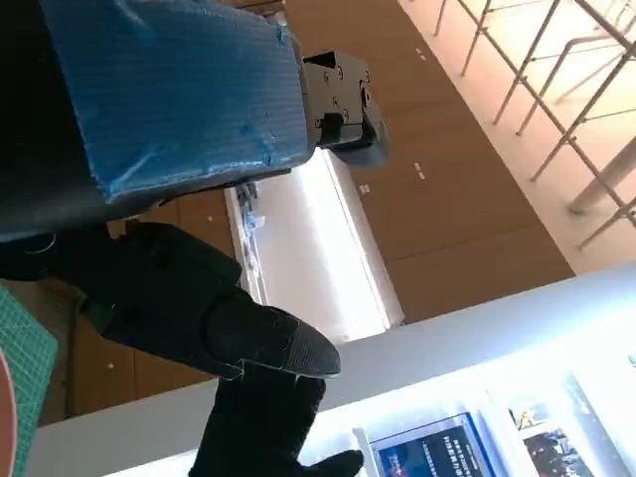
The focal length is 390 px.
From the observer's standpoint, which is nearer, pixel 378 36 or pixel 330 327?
pixel 330 327

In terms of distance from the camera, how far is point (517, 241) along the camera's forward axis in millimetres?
2065

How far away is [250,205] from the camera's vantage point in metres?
2.64

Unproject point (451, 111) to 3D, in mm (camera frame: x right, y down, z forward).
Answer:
(908, -869, 2610)

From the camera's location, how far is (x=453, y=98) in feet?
8.78

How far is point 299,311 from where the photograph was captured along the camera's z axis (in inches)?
86.45

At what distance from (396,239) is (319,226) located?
21.97 inches

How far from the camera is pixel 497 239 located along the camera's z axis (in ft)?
6.82

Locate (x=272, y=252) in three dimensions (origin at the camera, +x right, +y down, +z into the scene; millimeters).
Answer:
(-273, 74, 2431)

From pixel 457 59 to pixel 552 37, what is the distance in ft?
2.26

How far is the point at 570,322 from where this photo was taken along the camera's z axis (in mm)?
1082

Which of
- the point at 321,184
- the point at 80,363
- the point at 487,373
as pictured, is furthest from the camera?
the point at 321,184

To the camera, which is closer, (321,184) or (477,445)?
(477,445)

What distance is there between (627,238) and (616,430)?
1.66m

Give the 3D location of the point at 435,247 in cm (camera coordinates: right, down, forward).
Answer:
(63.7, 3.7, 208.5)

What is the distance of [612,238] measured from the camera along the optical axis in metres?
2.33

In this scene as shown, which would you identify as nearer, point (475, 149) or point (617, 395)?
point (617, 395)

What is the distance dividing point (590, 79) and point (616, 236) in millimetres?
1209

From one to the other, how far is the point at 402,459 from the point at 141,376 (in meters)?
1.23

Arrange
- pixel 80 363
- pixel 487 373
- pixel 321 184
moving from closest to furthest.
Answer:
pixel 487 373, pixel 80 363, pixel 321 184

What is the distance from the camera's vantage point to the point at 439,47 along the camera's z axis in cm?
336.0

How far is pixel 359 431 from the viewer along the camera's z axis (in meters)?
1.12

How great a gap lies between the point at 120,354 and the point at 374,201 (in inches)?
60.87
